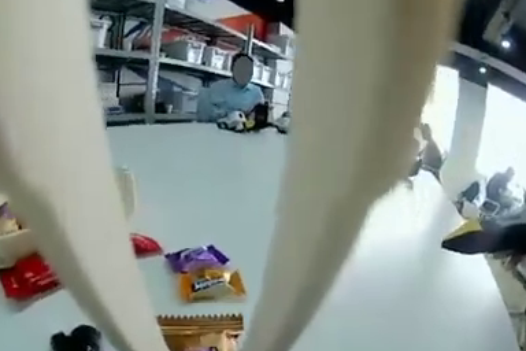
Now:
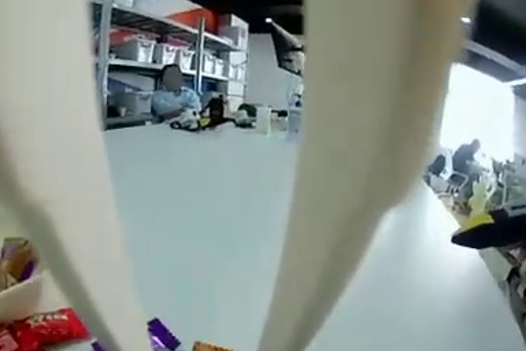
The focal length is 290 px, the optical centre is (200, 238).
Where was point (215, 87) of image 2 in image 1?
[261, 93]
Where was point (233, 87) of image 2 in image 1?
[278, 94]
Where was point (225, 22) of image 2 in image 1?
[273, 30]
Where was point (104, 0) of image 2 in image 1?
[157, 0]
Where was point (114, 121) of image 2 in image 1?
[160, 117]
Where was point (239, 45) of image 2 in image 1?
[286, 54]
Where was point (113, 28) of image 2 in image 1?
[164, 27]
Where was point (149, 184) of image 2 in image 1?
[200, 169]
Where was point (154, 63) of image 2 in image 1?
[203, 65]
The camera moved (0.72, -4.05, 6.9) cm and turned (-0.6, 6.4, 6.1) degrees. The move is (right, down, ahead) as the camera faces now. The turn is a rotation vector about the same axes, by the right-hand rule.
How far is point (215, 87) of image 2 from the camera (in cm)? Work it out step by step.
Same point in image 1: (261, 93)
Lens distortion: too large to triangulate
Depth: about 370.0 cm
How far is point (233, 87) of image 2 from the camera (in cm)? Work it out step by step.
Same point in image 1: (278, 94)
Lens distortion: too large to triangulate
Depth: about 391.0 cm
